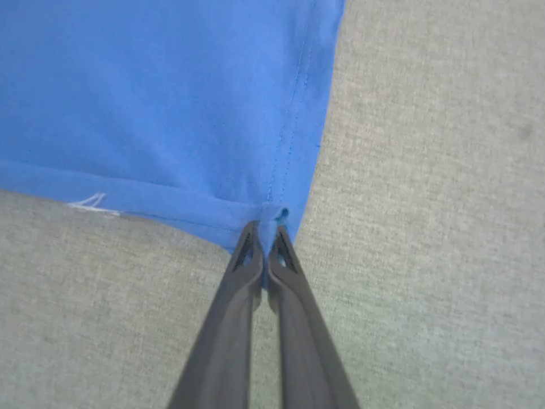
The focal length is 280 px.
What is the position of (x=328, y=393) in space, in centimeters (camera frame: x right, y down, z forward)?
(1.0, 3.5, 5.2)

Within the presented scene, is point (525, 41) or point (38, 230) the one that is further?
point (525, 41)

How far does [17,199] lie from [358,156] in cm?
16.8

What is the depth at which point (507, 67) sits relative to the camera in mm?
153

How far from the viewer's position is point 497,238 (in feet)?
0.43

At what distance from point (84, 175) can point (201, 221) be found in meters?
0.06

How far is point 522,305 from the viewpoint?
4.91 inches

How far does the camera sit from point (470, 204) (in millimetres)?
133

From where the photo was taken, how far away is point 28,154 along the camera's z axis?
0.421 feet

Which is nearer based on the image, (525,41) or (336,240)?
(336,240)

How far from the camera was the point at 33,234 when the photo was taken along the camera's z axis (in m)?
0.13

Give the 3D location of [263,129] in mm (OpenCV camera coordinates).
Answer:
(-4, -35, 132)

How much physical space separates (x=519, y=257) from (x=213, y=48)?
0.571 ft

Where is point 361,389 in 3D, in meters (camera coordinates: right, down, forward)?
(0.037, 0.076, 0.116)

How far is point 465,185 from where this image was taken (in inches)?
5.30

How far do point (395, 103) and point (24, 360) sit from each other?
21.6cm

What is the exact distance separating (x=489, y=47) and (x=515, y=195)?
0.08m

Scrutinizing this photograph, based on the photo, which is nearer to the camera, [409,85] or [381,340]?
[381,340]

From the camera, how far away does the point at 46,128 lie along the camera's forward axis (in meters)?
0.13

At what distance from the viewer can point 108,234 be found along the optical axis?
0.416ft

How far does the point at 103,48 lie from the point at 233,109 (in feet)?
0.26
